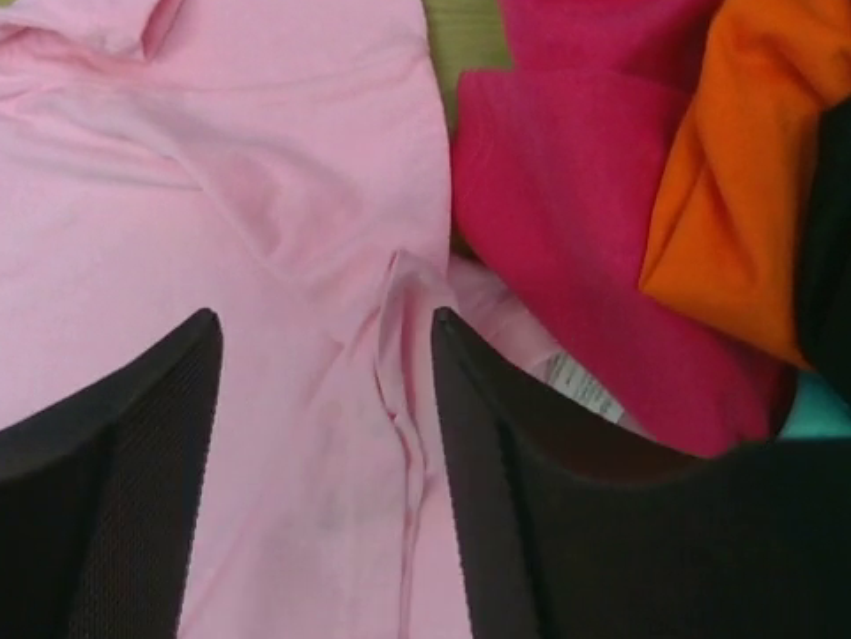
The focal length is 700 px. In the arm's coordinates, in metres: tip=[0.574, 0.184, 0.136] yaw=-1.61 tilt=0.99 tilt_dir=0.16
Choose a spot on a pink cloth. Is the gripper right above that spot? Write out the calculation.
Pink cloth: at (197, 121)
Where the gripper would land: (408, 311)
Error right in the image: about -0.091 m
Error up in the image: about 0.076 m
Image right, in the arm's axes = (cos(yaw), sin(yaw)) = (cos(-1.61), sin(-1.61)) = (-0.039, -0.999)
Image up, in the arm's axes = (-sin(yaw), cos(yaw)) = (0.999, -0.039)
Move = error right * image right + error up * image up = -0.091 * (-0.039, -0.999) + 0.076 * (0.999, -0.039) = (0.079, 0.088) m
Goal = tip + move = (0.574, 0.184) + (0.079, 0.088) = (0.653, 0.272) m
Distance to move = sqrt(0.079^2 + 0.088^2) = 0.118 m
Lined up (within 0.02 m)? 0.118 >= 0.02, so no
